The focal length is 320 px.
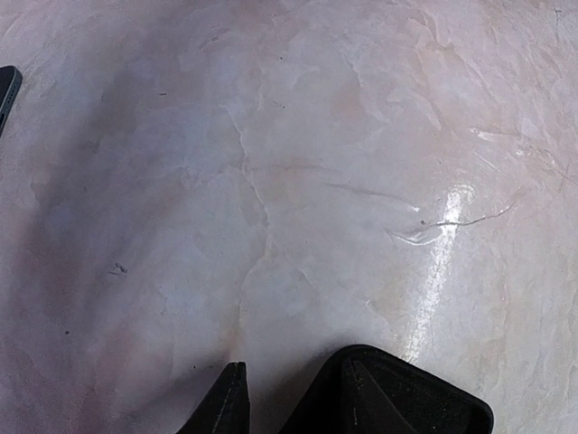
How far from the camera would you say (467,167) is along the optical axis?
0.122m

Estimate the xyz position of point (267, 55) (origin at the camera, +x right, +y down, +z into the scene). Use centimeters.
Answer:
(-1.0, -7.2, 13.0)

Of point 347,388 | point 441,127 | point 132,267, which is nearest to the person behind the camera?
point 347,388

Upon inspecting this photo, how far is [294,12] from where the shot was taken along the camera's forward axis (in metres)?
0.138

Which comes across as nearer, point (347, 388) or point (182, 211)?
point (347, 388)

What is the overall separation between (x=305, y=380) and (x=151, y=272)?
0.066 meters

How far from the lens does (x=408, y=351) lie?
0.341 feet

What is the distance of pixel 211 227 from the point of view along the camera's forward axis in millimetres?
111

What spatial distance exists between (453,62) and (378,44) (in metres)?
0.042

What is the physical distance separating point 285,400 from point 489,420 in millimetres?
88

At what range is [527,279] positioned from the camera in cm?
11.2

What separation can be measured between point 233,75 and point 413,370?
13.6 centimetres

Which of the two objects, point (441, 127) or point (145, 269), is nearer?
point (145, 269)

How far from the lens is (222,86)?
0.408ft

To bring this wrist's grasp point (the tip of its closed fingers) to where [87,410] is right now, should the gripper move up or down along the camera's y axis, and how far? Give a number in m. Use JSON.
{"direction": "down", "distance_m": 0.025}

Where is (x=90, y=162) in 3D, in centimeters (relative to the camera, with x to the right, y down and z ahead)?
(-8.3, -2.3, 11.4)

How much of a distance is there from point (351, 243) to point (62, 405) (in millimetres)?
134

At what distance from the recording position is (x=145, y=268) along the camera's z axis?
106 mm

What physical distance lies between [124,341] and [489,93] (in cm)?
19.8

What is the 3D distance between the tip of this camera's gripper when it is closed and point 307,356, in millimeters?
10

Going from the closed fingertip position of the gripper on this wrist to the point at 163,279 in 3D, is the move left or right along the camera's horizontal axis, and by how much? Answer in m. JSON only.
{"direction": "left", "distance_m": 0.046}

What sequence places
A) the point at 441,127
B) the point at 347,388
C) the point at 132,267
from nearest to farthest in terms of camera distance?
the point at 347,388 → the point at 132,267 → the point at 441,127

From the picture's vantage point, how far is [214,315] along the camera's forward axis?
10.4cm

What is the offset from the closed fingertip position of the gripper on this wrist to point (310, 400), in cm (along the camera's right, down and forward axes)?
(0.6, 1.2, 0.3)

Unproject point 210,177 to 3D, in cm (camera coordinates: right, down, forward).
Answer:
(-2.9, -1.5, 11.5)

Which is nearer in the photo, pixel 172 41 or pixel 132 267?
pixel 132 267

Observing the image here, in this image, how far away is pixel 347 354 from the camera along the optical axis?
0.102 metres
